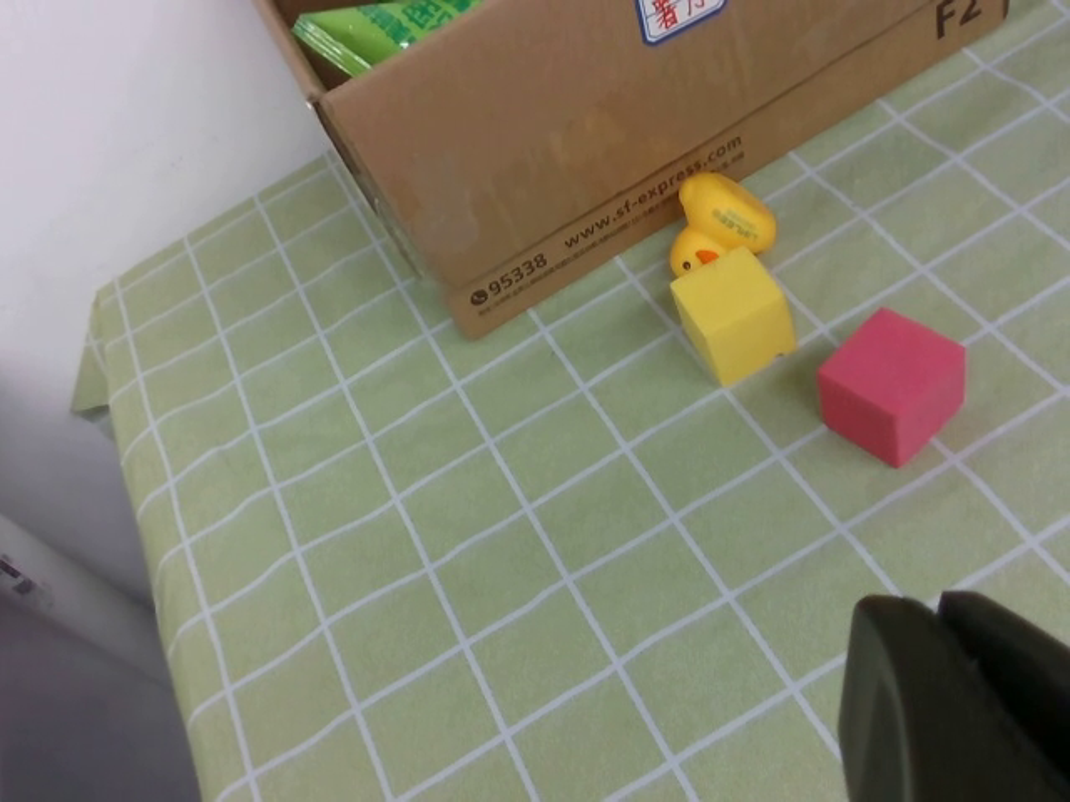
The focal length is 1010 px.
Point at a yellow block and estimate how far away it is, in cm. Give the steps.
Pixel: (733, 309)
Edges: (710, 265), (761, 367)
Size in the image = √((761 - 710)² + (367 - 265)²) = 114 px
Actual size ≈ 4.9 cm
Distance from the camera = focal length × actual size / size in the image = 1010 × 4.9 / 114 = 43.4 cm
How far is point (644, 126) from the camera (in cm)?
44.4
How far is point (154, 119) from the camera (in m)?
0.58
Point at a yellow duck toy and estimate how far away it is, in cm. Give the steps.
Pixel: (726, 216)
Edges: (702, 174), (726, 253)
Size in the image = √((726 - 702)² + (253 - 174)²) = 83 px
Actual size ≈ 3.7 cm
Distance from the camera = focal length × actual size / size in the image = 1010 × 3.7 / 83 = 45.0 cm
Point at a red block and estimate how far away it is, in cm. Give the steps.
Pixel: (893, 383)
Edges: (845, 435), (940, 334)
Size in the image = √((940 - 845)² + (435 - 334)²) = 139 px
Actual size ≈ 5.2 cm
Distance from the camera = focal length × actual size / size in the image = 1010 × 5.2 / 139 = 37.8 cm
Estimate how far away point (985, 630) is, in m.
0.10
